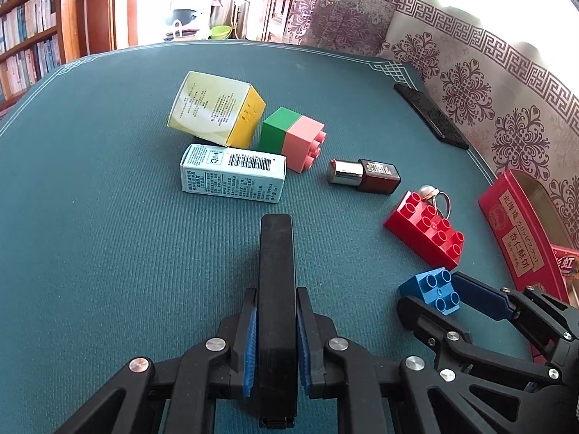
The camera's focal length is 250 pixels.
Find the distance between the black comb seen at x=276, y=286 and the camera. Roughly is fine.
approx. 11 cm
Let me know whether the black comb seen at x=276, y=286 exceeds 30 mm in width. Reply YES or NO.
NO
